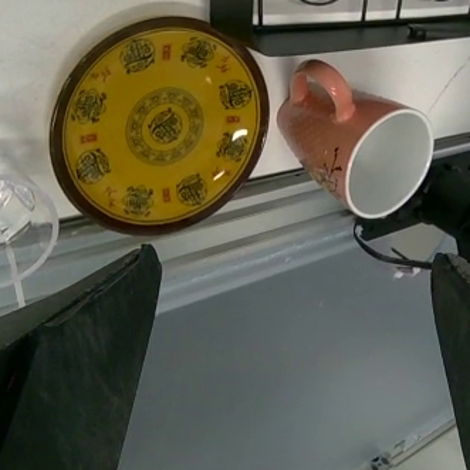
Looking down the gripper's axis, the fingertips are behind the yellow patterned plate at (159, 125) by 19 cm.
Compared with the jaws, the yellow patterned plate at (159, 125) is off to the left.
